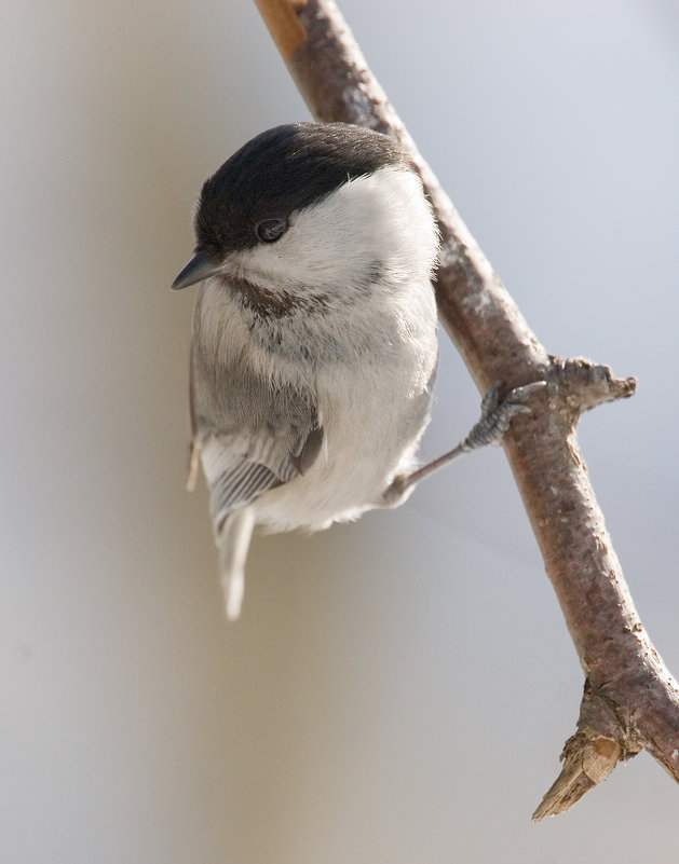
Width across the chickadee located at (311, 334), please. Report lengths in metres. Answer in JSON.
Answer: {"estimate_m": 0.05}
